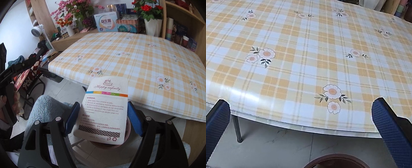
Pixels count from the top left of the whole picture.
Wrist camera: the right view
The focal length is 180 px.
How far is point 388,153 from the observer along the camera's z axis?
2.701 ft

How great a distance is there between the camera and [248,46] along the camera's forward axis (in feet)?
1.314

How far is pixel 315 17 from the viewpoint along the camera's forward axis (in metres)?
0.558

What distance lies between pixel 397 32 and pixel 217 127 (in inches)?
28.27

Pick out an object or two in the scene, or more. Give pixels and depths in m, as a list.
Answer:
- table [301,42]: 0.455 m

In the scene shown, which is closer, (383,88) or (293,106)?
(293,106)

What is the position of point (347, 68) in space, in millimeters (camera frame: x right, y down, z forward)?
(96, -37, 428)

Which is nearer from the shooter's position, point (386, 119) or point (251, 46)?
point (386, 119)

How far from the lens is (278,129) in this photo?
806mm

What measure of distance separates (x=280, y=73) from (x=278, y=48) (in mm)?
81

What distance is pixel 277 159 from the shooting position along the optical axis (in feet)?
2.335

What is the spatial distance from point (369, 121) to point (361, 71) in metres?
0.137

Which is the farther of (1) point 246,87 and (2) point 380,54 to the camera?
(2) point 380,54

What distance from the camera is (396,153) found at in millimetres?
84

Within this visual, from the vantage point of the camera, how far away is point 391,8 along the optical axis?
2.414 ft

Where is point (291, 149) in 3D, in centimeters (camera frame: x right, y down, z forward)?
(-7.5, 29.8, 75.8)

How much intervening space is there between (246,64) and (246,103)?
0.305 feet

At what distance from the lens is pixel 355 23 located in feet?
1.938
